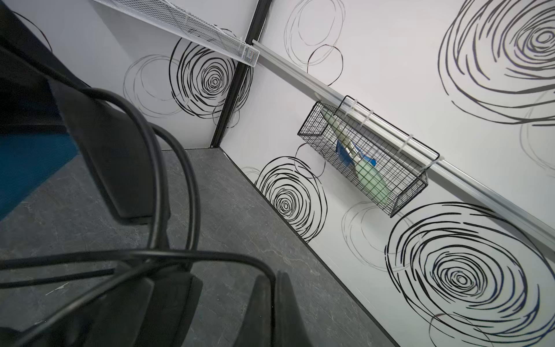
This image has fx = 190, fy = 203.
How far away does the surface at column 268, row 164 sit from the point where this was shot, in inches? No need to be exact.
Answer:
31 inches.
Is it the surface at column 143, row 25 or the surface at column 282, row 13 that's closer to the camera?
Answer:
The surface at column 143, row 25.
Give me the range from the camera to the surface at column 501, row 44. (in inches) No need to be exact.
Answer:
15 inches.
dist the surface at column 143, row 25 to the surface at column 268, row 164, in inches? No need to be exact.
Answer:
21 inches.
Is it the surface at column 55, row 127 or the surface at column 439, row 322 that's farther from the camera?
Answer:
The surface at column 439, row 322.
